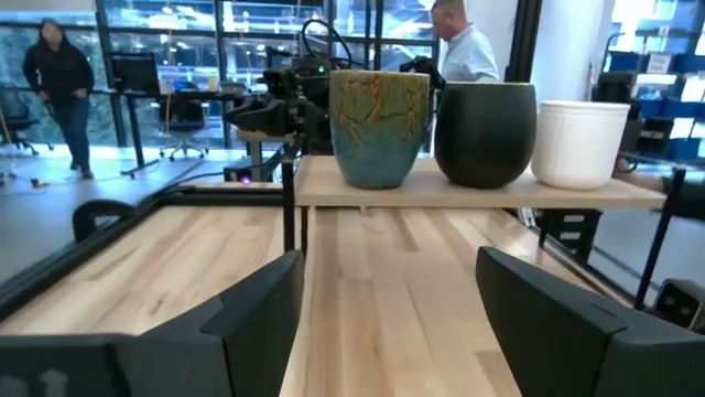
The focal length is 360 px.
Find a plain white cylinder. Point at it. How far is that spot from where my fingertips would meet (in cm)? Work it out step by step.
Where the fingertips would meet: at (389, 264), depth ~ 11.0 cm
Plain white cylinder: at (581, 126), depth ~ 37.7 cm
Forward = object depth - fingertip depth = 37.7 - 11.0 = 26.7 cm
Right of the fingertips ~ 22.9 cm
Down from the fingertips ~ -10.0 cm
Straight-line distance = sqrt(forward**2 + right**2 + down**2) = sqrt(26.7**2 + 22.9**2 + (-10.0)**2) = 36.6 cm
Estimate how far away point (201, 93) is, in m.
3.739
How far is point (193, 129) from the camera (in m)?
4.190
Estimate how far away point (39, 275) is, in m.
0.443
